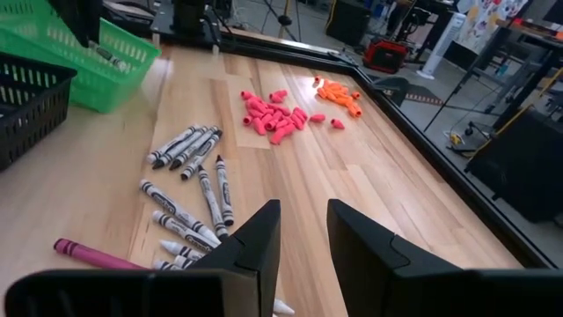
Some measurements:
If you push the silvery crayon at [227, 215] sideways from its right side, as seen from the camera, does it move away from the gripper or toward the gripper? Answer in JSON.
Answer: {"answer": "away from the gripper"}
Is a right pan the correct fix for the green tray at [110, 87] being off-centre? Answer in JSON.
Answer: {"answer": "no"}
Would a gripper nudging the green tray at [110, 87] straight to the image's closest side edge push it right or left? Answer in JSON.
Answer: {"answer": "left"}
